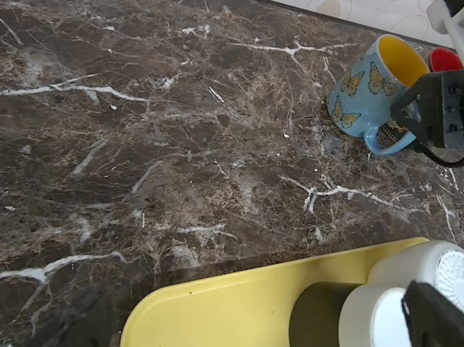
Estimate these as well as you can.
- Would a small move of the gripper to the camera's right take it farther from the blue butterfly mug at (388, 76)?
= no
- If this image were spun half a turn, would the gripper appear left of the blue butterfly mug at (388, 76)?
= no
